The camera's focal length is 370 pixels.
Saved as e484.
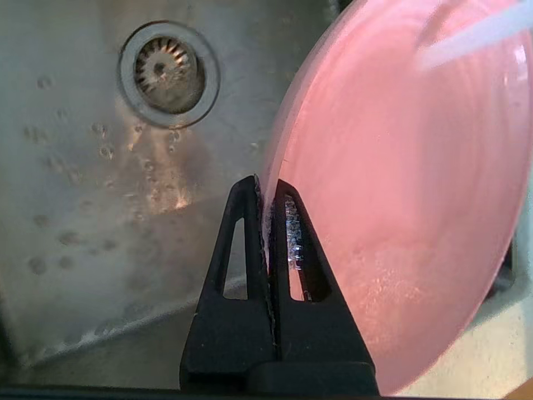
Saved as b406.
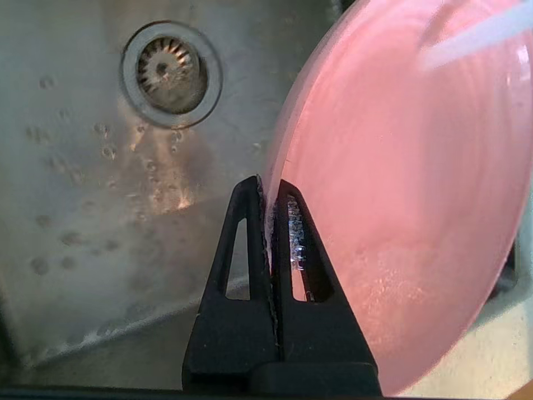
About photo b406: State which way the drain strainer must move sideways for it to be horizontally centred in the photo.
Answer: Right.
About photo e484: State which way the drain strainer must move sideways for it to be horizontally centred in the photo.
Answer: Right.
